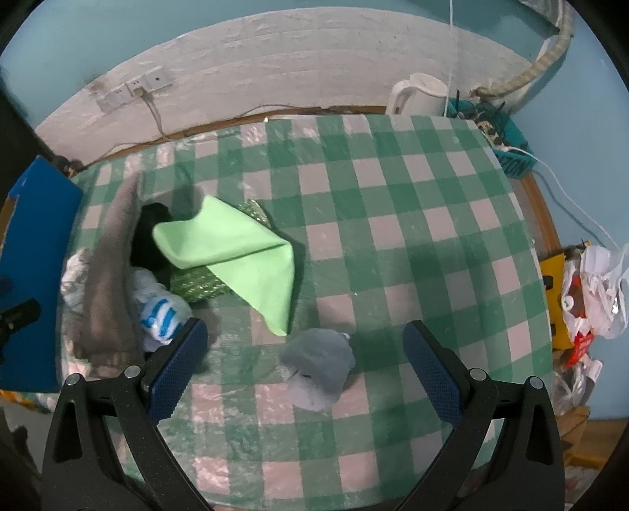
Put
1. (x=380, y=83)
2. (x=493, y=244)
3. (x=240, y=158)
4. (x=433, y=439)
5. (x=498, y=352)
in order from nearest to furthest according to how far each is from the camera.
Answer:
(x=433, y=439), (x=498, y=352), (x=493, y=244), (x=240, y=158), (x=380, y=83)

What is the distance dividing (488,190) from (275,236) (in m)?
0.246

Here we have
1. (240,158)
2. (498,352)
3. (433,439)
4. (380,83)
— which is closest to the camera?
(433,439)

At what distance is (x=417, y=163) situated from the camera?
241 mm

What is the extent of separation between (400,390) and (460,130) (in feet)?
1.029

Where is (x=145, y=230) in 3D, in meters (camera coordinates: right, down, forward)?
(-0.144, -0.022, 0.187)

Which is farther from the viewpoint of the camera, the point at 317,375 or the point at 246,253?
the point at 246,253

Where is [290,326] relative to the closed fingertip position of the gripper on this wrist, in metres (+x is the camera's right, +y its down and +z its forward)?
(-0.013, 0.024, 0.071)

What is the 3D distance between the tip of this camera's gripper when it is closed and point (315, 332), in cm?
4.2

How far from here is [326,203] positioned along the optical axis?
0.780ft

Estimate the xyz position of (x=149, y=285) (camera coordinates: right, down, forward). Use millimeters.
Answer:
(-137, 27, 184)

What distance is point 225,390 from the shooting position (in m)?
0.178

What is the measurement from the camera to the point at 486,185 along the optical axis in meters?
0.218

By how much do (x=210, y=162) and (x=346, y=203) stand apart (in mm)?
162

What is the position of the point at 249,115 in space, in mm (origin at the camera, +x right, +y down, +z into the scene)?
(-198, -505, 761)

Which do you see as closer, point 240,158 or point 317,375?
point 317,375

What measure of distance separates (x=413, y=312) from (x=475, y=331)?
0.227ft

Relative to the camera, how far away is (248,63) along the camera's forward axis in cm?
55.9

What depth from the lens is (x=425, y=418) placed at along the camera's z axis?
0.154 meters

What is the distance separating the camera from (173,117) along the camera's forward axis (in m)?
0.710

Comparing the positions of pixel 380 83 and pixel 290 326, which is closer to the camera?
pixel 290 326

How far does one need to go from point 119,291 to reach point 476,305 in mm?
307

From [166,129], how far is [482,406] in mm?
1073

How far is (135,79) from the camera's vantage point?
0.503 m

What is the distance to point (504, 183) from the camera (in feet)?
0.692

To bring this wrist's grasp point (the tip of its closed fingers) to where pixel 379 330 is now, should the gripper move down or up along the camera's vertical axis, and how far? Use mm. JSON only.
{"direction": "down", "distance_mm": 28}

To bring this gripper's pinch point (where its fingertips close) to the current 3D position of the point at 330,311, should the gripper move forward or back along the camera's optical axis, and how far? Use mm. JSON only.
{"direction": "forward", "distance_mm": 75}
